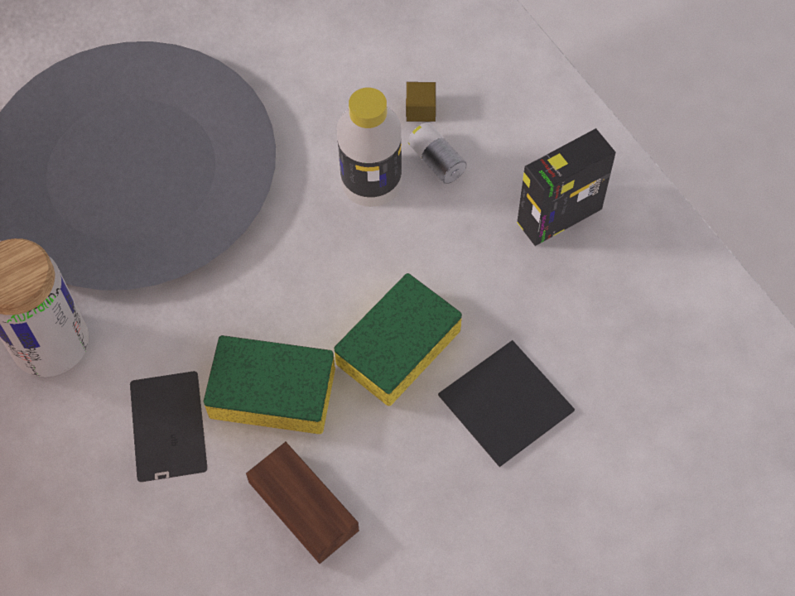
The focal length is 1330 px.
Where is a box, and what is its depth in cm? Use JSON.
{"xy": [565, 186], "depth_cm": 104.3}
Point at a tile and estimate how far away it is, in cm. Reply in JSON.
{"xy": [506, 402], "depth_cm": 103.6}
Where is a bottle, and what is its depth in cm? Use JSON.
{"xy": [369, 149], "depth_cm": 105.3}
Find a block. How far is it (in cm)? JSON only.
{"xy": [421, 101], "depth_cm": 114.3}
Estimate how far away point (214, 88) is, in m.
1.17
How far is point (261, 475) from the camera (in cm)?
99.0
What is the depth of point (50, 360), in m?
1.02
